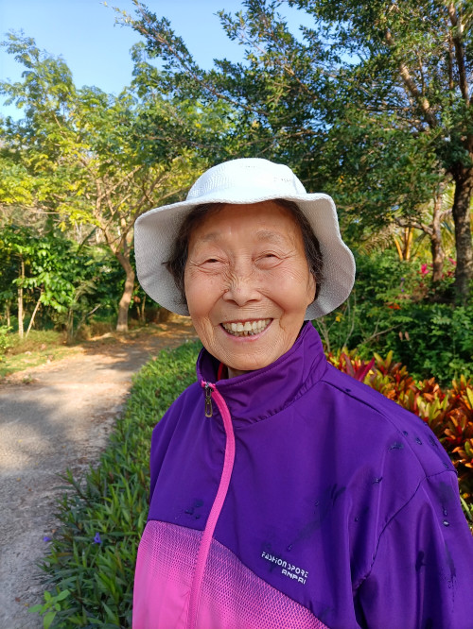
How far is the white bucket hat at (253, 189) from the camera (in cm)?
61.0
